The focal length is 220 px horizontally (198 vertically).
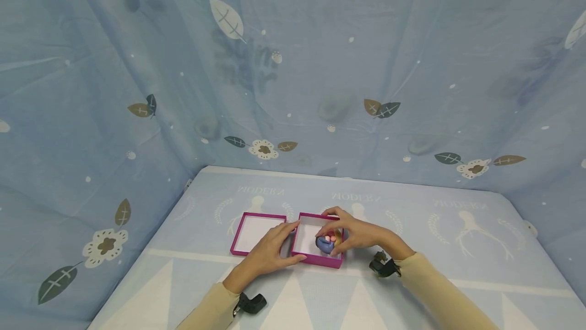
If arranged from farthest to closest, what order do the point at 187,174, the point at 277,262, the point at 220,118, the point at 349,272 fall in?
the point at 187,174 → the point at 220,118 → the point at 349,272 → the point at 277,262

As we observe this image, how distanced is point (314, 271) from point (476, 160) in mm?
551

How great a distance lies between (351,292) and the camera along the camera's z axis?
1.574 feet

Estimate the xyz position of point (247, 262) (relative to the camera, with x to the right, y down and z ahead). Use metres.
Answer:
(-0.101, 0.228, 0.457)

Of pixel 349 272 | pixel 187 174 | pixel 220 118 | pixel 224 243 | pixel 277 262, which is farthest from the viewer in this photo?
pixel 187 174

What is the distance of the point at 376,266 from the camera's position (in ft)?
1.51

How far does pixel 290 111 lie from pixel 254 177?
0.990 ft

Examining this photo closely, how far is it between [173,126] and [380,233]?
638 mm

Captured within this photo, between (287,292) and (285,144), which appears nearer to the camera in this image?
(287,292)

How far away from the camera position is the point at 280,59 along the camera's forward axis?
0.47 m

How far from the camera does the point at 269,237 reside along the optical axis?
505mm

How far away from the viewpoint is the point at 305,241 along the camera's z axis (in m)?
0.57

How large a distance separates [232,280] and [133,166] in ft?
1.27

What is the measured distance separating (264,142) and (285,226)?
0.29 meters

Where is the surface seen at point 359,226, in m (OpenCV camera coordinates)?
(0.140, 0.147, 0.467)

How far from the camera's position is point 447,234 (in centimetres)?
57.9

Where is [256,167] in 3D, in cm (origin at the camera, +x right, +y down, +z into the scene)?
(-13.4, 0.8, 75.2)

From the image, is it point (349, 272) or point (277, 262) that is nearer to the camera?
point (277, 262)

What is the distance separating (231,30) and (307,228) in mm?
547

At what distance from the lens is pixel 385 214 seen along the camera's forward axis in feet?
2.04

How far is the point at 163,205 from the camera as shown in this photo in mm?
642

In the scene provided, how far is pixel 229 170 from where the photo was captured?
0.78 m

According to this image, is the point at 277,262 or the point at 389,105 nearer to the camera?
the point at 277,262
